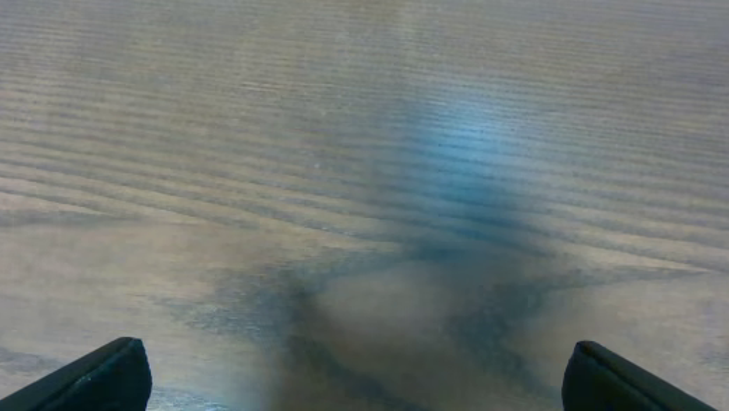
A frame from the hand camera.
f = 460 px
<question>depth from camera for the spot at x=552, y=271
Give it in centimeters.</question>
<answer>19.6 centimeters.</answer>
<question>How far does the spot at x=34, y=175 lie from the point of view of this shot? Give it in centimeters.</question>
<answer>21.4 centimeters.</answer>
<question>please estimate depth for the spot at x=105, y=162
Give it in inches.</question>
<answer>8.6 inches.</answer>
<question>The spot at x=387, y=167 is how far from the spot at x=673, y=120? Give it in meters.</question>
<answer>0.147 meters.</answer>
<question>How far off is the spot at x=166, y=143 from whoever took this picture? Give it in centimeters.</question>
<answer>22.3 centimeters.</answer>
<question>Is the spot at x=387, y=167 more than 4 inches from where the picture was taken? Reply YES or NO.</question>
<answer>YES.</answer>
